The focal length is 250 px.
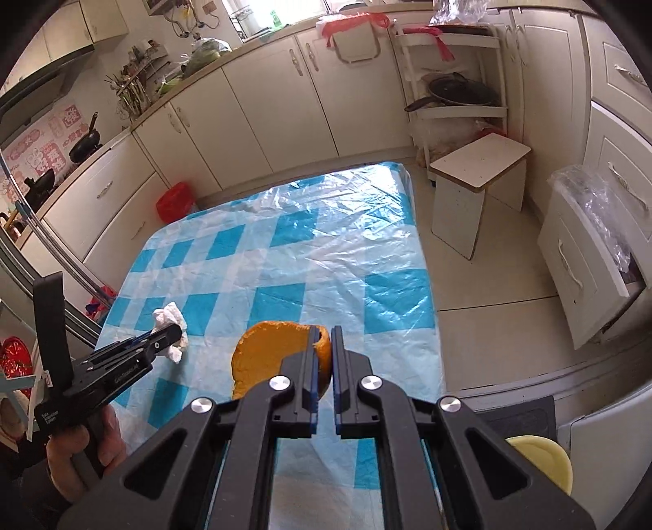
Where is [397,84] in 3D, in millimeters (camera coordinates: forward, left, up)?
(798, -298, 790)

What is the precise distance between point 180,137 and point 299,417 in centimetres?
152.8

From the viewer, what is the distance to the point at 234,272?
28.1 cm

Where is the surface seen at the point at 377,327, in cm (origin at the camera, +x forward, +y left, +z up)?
(18.5, -3.9, -4.1)

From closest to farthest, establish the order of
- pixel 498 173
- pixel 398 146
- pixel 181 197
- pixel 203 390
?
pixel 203 390 < pixel 498 173 < pixel 398 146 < pixel 181 197

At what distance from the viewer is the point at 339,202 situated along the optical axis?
299 mm

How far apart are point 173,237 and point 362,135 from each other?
3.168 ft

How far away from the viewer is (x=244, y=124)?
1037mm

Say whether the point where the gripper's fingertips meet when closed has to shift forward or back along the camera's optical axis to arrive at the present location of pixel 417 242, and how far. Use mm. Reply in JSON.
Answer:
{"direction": "forward", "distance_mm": 95}

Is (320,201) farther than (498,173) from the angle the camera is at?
No

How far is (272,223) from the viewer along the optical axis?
316 millimetres

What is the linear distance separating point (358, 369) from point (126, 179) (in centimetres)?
161.6

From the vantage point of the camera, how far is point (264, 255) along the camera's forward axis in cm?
28.1

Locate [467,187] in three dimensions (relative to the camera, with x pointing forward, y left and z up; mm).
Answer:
(506, -339, 205)

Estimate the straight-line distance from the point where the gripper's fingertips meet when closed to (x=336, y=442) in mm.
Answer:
76

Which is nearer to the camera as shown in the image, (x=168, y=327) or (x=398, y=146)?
(x=168, y=327)

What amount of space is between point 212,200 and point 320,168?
0.743m

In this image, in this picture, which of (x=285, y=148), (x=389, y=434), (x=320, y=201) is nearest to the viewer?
(x=389, y=434)

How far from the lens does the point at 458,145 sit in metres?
0.780

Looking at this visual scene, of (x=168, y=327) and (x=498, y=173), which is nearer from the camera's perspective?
(x=168, y=327)

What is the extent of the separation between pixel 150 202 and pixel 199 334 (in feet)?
4.723

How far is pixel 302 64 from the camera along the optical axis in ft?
2.564

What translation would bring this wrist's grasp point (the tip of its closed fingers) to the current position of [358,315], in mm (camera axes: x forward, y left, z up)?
(67, -25, 3)

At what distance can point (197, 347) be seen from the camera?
22.9 centimetres

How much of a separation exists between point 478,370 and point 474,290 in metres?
0.226

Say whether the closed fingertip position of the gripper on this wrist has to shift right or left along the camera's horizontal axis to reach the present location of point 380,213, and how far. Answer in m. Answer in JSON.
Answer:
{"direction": "right", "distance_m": 0.058}

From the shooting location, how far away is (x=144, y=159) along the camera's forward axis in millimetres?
1145
